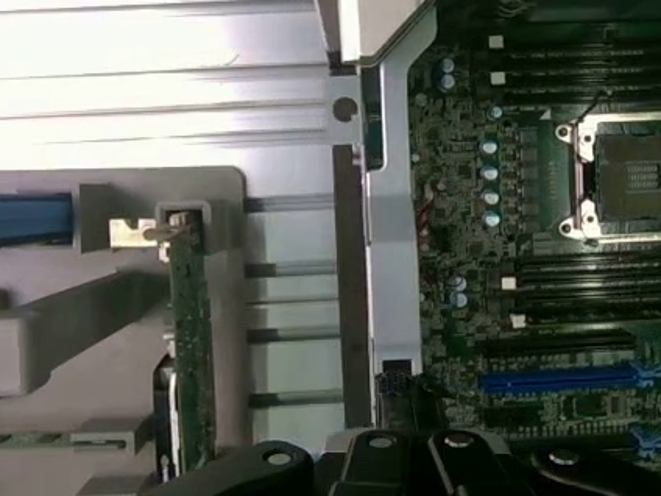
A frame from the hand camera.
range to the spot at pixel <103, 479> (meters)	0.382
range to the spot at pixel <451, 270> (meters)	0.353
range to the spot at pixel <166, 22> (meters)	0.367
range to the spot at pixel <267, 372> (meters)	0.386
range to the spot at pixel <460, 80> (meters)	0.342
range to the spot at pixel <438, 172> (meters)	0.348
